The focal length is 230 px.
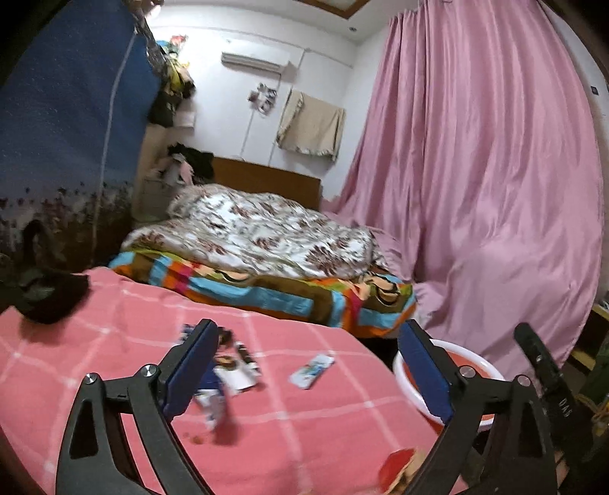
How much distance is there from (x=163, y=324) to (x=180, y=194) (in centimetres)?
181.4

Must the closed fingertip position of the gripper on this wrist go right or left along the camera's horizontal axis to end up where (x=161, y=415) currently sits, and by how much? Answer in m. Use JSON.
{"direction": "left", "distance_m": 0.041}

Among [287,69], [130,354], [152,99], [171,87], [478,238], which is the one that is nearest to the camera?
[130,354]

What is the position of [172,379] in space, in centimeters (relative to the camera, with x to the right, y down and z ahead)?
(-4.6, 4.2, 6.3)

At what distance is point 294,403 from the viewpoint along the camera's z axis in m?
0.206

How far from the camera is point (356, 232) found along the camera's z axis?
1381 mm

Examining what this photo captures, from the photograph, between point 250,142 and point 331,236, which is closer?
point 331,236

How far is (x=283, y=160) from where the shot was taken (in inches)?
101.82

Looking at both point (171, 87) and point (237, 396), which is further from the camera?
point (171, 87)

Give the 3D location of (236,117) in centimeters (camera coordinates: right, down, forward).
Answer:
(-78.9, -159.0, 225.2)

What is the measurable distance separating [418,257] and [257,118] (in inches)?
90.03

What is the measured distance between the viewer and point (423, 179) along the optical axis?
1266mm

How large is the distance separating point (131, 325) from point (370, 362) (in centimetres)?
35.1

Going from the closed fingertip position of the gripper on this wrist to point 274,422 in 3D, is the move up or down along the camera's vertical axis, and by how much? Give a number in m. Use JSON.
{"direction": "down", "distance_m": 0.117}

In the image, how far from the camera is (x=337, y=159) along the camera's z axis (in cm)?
257.9

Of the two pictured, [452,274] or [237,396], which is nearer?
[237,396]

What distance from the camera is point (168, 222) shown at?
1.011 m

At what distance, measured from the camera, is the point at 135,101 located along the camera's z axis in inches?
37.64

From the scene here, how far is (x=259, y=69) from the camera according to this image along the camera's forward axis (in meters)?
2.102

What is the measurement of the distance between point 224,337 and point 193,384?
0.224 meters

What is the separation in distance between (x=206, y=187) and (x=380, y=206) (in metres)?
1.356

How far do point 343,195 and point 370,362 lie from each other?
1898mm

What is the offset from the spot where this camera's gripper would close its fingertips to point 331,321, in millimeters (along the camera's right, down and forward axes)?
(85, 176, 617)

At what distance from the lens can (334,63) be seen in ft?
7.709

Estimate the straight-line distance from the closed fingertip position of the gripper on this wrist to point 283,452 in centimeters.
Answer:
13.0

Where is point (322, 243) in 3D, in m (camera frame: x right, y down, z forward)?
(0.077, -0.062, 1.079)

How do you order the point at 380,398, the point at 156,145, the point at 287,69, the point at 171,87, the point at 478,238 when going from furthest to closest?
the point at 287,69 → the point at 156,145 → the point at 171,87 → the point at 478,238 → the point at 380,398
